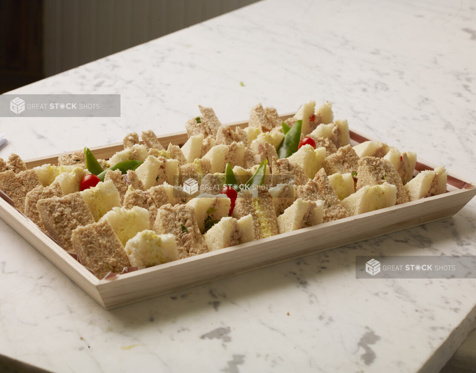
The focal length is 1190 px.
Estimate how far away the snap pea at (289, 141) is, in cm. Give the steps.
Edge pixels: (302, 120), (279, 158)
Physical size ≈ 5.5 cm
Apparent size = √((302 - 279)² + (158 - 120)²) = 44 px
Depth = focal length × physical size / apparent size = 1190 × 5.5 / 44 = 148.8 cm
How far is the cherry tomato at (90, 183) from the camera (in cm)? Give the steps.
Edge pixels: (79, 187), (100, 180)
Physical size ≈ 2.4 cm
Apparent size = √((100 - 79)² + (187 - 180)²) = 22 px
Depth = focal length × physical size / apparent size = 1190 × 2.4 / 22 = 129.8 cm
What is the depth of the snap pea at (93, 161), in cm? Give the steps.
Edge pixels: (84, 147), (101, 172)
Physical size ≈ 3.4 cm
Apparent size = √((101 - 84)² + (172 - 147)²) = 30 px
Depth = focal length × physical size / apparent size = 1190 × 3.4 / 30 = 134.9 cm
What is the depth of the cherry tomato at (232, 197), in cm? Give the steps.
Edge pixels: (223, 185), (233, 210)
Physical size ≈ 2.9 cm
Apparent size = √((233 - 223)² + (210 - 185)²) = 27 px
Depth = focal length × physical size / apparent size = 1190 × 2.9 / 27 = 127.8 cm
